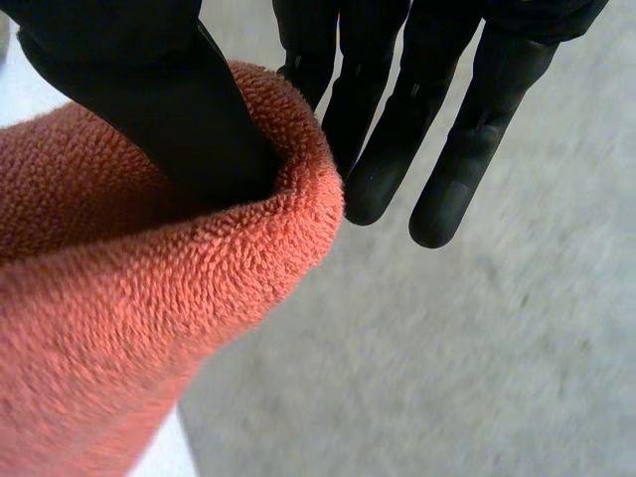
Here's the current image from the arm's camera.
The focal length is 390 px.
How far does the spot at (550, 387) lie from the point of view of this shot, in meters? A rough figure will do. approximately 0.59 m
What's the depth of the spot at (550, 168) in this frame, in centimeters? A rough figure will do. approximately 62 cm
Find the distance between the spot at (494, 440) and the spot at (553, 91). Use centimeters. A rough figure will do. approximately 56 cm
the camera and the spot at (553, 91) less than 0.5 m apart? no
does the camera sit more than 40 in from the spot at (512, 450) no
